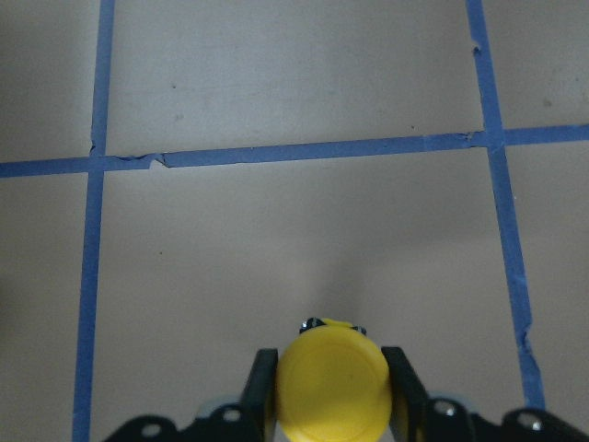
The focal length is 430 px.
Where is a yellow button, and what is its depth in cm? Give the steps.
Pixel: (334, 398)
Opposite edges: (277, 383), (389, 383)
Size in pixels = 389 - 277 = 112 px
Actual size ≈ 3.8 cm
Distance from the camera = focal length * actual size / size in pixels = 430 * 3.8 / 112 = 14.6 cm
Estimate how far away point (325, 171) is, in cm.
25.4
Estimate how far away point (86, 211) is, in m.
0.263
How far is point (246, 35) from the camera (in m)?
0.279
